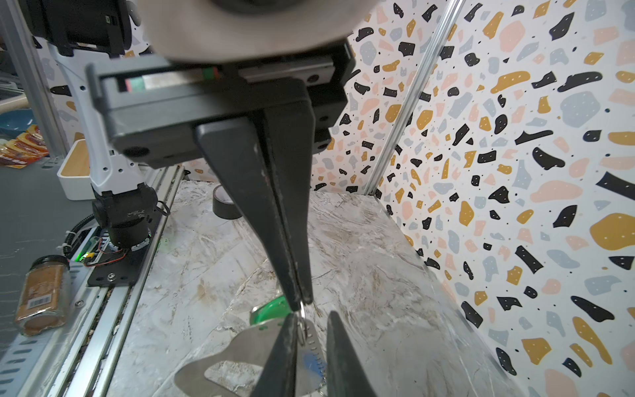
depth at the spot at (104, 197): 365 mm.
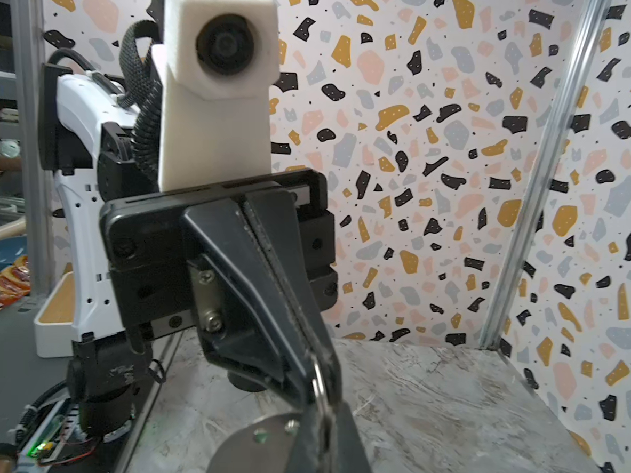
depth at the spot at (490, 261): 853 mm.
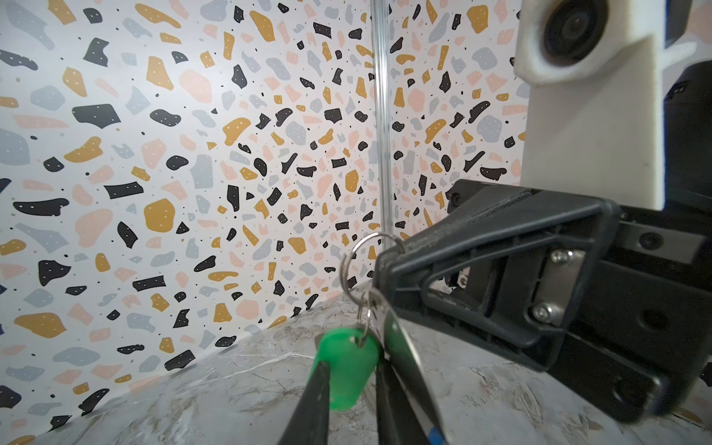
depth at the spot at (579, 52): 88 mm.
